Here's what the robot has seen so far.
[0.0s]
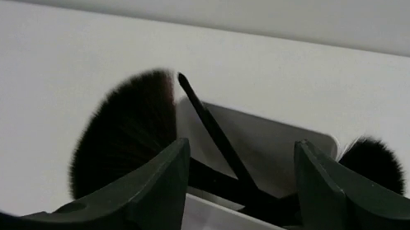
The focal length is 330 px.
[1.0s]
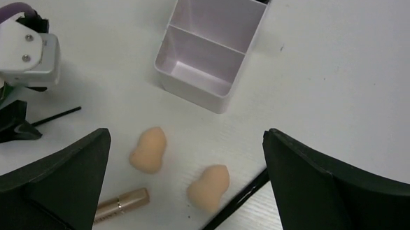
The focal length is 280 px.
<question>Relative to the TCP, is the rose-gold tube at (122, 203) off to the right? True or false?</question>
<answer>false</answer>
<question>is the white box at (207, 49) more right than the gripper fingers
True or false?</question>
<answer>true</answer>
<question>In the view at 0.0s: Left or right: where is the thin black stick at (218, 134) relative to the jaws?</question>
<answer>left</answer>
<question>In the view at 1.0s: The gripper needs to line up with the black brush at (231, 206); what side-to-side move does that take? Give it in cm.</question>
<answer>right: 5.0 cm</answer>
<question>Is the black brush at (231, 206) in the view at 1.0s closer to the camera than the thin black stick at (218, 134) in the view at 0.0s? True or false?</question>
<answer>false</answer>
